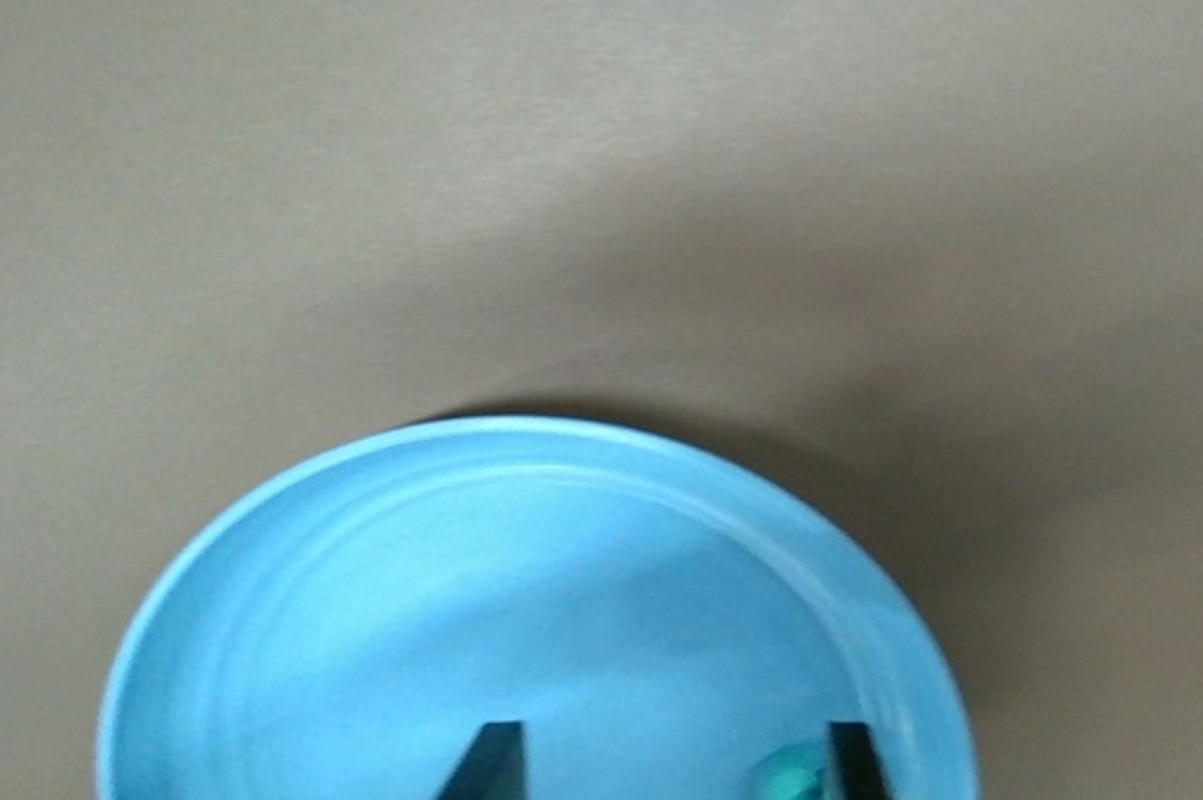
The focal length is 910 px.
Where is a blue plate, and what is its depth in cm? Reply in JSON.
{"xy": [595, 583], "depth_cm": 21.0}
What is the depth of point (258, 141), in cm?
18.8
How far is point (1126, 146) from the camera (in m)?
0.192
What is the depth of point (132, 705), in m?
0.196
